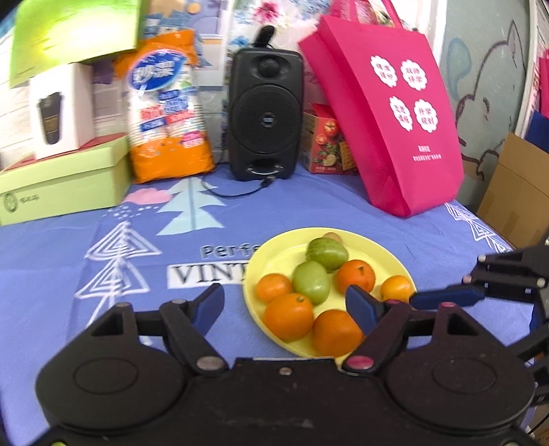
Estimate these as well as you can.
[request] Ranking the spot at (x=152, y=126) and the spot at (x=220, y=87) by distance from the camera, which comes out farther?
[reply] The spot at (x=220, y=87)
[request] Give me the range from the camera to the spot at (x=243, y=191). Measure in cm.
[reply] 40.8 cm
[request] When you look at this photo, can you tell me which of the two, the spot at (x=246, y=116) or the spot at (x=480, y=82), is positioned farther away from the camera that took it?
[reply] The spot at (x=480, y=82)
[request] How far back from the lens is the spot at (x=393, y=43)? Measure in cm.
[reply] 41.7 cm
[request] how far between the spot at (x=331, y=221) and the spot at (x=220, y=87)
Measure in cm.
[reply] 34.1 cm
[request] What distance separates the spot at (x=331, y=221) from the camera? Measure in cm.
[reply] 36.8 cm
